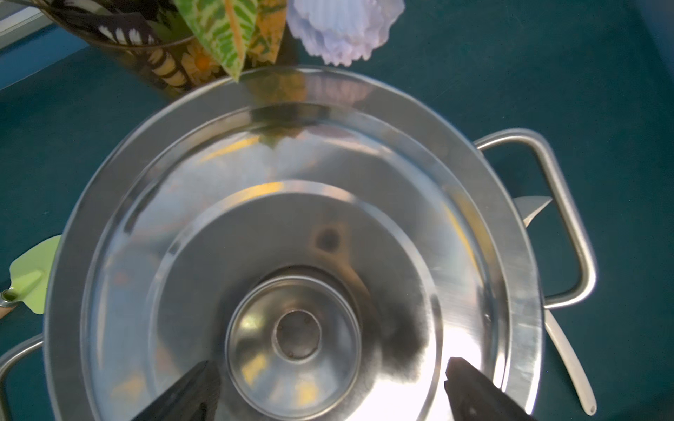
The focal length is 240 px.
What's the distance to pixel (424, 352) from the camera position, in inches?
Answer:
About 5.3 inches.
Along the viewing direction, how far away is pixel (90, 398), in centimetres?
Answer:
The camera is 12.9 centimetres from pixel (90, 398).
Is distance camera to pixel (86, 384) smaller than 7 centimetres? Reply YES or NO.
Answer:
NO.
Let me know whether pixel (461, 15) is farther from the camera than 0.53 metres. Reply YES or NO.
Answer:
NO.
